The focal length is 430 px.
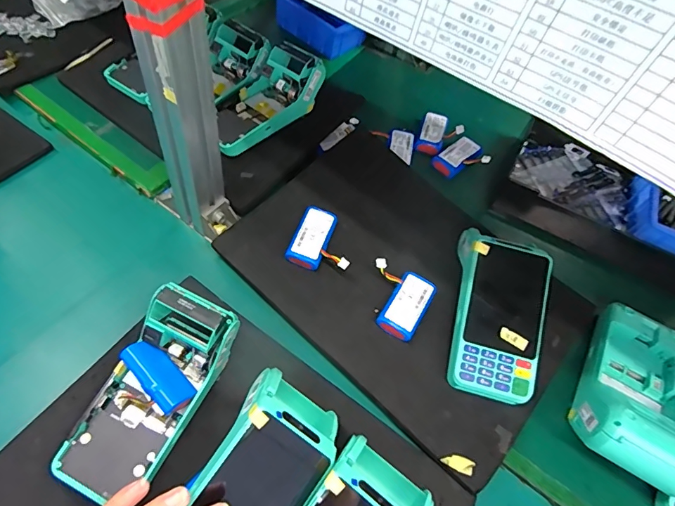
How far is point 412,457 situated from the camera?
0.387m

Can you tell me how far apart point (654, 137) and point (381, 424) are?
1.030ft

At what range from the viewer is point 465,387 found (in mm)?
403

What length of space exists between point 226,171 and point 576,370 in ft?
1.429

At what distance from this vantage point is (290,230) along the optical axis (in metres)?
0.471

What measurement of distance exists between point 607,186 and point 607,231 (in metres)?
0.078

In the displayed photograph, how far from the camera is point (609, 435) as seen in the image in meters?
0.359

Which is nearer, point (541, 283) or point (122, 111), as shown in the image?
point (541, 283)

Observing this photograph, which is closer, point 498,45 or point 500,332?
point 498,45

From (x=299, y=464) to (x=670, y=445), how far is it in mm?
308

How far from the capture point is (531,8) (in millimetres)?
190

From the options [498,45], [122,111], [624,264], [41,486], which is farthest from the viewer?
[122,111]

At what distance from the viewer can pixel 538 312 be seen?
0.424 metres

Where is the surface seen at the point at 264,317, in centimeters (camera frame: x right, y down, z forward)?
(-7.8, 6.8, 44.9)

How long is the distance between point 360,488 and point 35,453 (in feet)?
0.878

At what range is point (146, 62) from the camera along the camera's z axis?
1.055ft

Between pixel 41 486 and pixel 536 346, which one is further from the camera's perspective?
pixel 536 346

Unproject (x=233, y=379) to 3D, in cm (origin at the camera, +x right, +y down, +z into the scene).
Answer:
(-9.9, 11.8, 39.4)

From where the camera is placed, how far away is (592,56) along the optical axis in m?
0.190

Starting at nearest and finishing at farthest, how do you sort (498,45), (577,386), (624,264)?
(498,45)
(577,386)
(624,264)

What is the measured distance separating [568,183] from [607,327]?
20.4cm

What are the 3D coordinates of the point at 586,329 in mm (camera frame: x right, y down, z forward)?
(264, 82, 479)

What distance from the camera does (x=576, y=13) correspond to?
183mm
